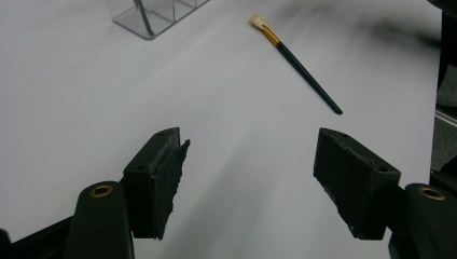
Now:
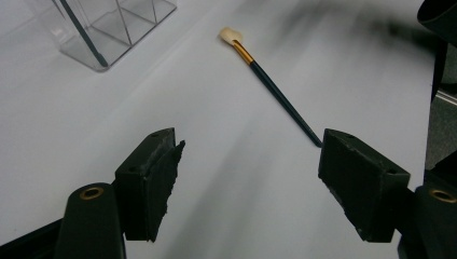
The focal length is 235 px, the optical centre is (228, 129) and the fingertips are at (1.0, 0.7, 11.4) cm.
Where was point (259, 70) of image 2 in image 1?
[285, 51]
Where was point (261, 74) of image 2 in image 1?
[287, 53]
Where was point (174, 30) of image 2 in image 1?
[210, 14]
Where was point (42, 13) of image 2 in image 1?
out of view
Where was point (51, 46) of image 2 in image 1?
[105, 17]
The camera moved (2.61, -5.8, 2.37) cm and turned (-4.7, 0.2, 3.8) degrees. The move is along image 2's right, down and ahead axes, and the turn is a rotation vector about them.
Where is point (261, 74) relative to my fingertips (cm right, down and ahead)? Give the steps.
In image 1: (287, 53)
Lens distortion: small
With the camera's turn undone = (287, 53) rotated by (4.7, -0.2, -3.8) degrees = (282, 27)
Shift in y = 27 − 74 = -47 px
Pixels from centre = 27 − 129 = -102 px
Depth = (focal length × move down − pixels from centre × move ahead) ÷ shift = (235 × (-5.8) − (-102) × 2.37) ÷ (-47) = (-1363 − (-241.74)) ÷ (-47) = -1121.26 ÷ (-47) = 23.9 cm
Right of the camera = (x − centre x) × depth ÷ focal length = (261 − 228) × 23.9 ÷ 235 = 3.4 cm
Down from the camera = (y − centre y) × depth ÷ focal length = (74 − 129) × 23.9 ÷ 235 = -5.6 cm
From the fingertips = (right, down, depth) − fingertips = (3.4, -5.6, 23.9) − (1.0, 0.7, 11.4) = (2.4, -6.3, 12.5) cm
Would the fingertips close on that exact spot? no
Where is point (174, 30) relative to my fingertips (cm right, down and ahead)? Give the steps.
In image 1: (210, 14)
Lens distortion: small
With the camera's turn undone = (210, 14) rotated by (4.7, -0.2, -3.8) degrees = (200, -9)
Shift in y = -9 − 30 = -39 px
Pixels from centre = -9 − 129 = -138 px
Depth = (focal length × move down − pixels from centre × move ahead) ÷ shift = (235 × (-5.8) − (-138) × 2.37) ÷ (-39) = (-1363 − (-327.06)) ÷ (-39) = -1035.94 ÷ (-39) = 26.6 cm
Right of the camera ≈ -6.2 cm
Down from the camera ≈ -11.3 cm
From the fingertips = (right, down, depth) − fingertips = (-6.2, -11.3, 26.6) − (1.0, 0.7, 11.4) = (-7.2, -12.0, 15.2) cm
Would the fingertips close on that exact spot? no
